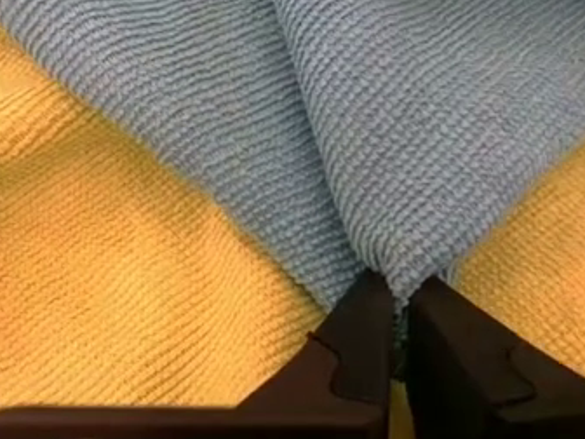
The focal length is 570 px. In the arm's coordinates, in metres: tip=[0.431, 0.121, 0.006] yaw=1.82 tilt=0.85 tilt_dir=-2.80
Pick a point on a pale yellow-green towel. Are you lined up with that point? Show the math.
Pale yellow-green towel: pixel (7, 225)
Spot straight below the gripper: (392, 288)
Error right in the picture: about -0.082 m
Error up in the picture: about 0.016 m
Picture right, in the arm's axes = (cos(yaw), sin(yaw)) = (cos(1.82), sin(1.82)) = (-0.247, 0.969)
Picture up, in the arm's axes = (-sin(yaw), cos(yaw)) = (-0.969, -0.247)
Move = error right * picture right + error up * picture up = -0.082 * (-0.247, 0.969) + 0.016 * (-0.969, -0.247) = (0.005, -0.083) m
Goal = tip + move = (0.431, 0.121) + (0.005, -0.083) = (0.436, 0.038) m
Distance to move = sqrt(0.005^2 + (-0.083)^2) = 0.083 m
Lined up (within 0.02 m)? 0.083 >= 0.02, so no
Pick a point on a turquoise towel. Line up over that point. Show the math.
Turquoise towel: pixel (363, 232)
Spot straight below the gripper: (392, 288)
Error right in the picture: about -0.005 m
Error up in the picture: about 0.006 m
Picture right, in the arm's axes = (cos(yaw), sin(yaw)) = (cos(1.82), sin(1.82)) = (-0.247, 0.969)
Picture up, in the arm's axes = (-sin(yaw), cos(yaw)) = (-0.969, -0.247)
Move = error right * picture right + error up * picture up = -0.005 * (-0.247, 0.969) + 0.006 * (-0.969, -0.247) = (-0.005, -0.006) m
Goal = tip + move = (0.431, 0.121) + (-0.005, -0.006) = (0.426, 0.115) m
Distance to move = sqrt((-0.005)^2 + (-0.006)^2) = 0.008 m
Lined up before moving (within 0.02 m)? 0.008 < 0.02, so yes
